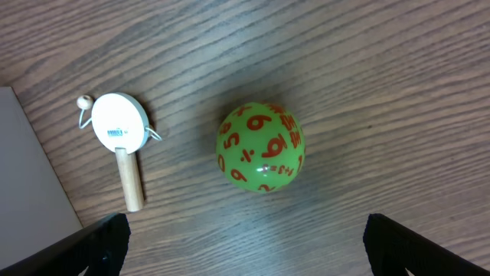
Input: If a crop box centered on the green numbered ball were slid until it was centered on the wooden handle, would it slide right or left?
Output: left
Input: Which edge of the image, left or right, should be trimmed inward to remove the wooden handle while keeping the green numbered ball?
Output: left
